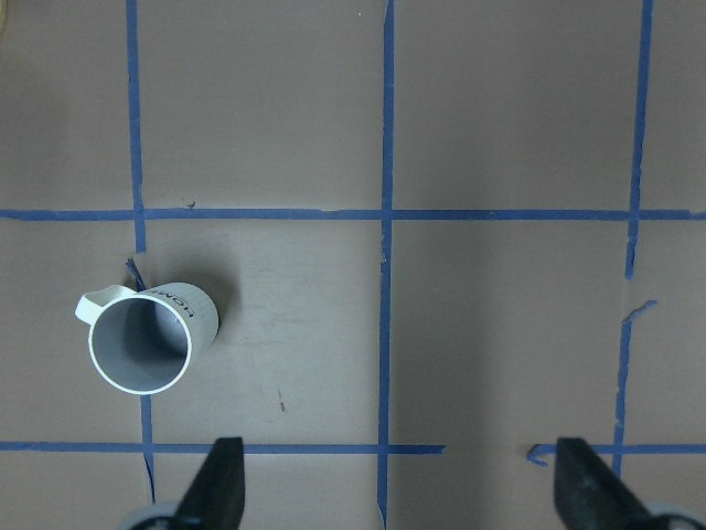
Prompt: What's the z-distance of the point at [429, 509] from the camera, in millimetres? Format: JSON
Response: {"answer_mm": 530}

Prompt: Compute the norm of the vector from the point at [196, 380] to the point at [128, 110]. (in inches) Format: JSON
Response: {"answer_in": 10.6}

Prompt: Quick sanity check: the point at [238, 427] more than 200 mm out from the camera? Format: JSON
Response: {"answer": true}

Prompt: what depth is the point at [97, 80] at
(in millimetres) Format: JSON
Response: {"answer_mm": 483}

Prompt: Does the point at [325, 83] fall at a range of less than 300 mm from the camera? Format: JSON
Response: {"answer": false}

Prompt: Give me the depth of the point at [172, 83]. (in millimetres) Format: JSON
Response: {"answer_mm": 483}

